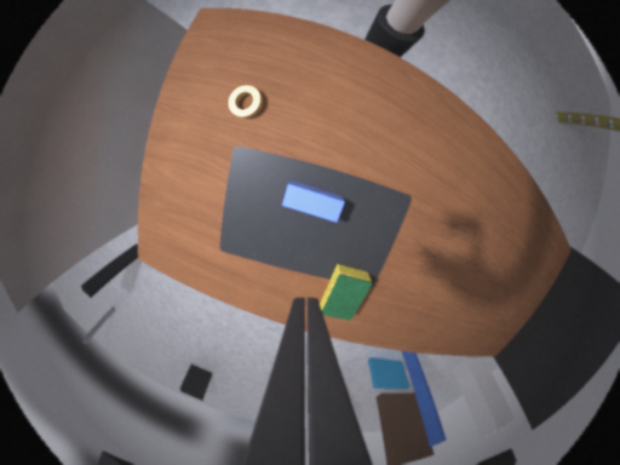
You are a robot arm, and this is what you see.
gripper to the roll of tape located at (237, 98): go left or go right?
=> left
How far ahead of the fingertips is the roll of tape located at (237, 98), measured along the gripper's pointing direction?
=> 27.5cm
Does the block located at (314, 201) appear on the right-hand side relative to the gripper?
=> yes
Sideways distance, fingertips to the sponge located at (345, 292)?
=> 7.3cm to the right
